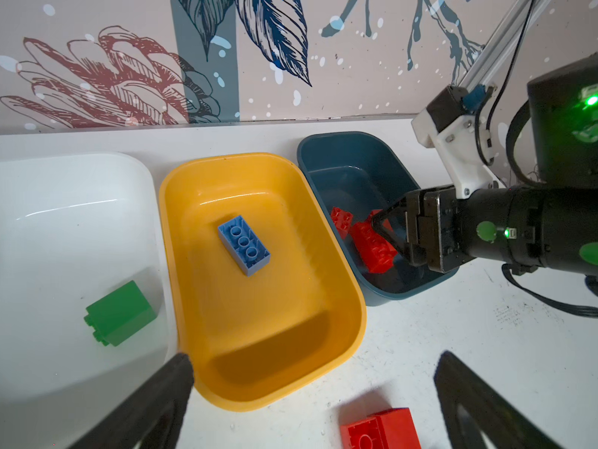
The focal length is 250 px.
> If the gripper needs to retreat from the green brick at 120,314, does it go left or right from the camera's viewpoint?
right
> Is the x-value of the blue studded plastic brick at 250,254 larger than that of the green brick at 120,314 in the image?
yes
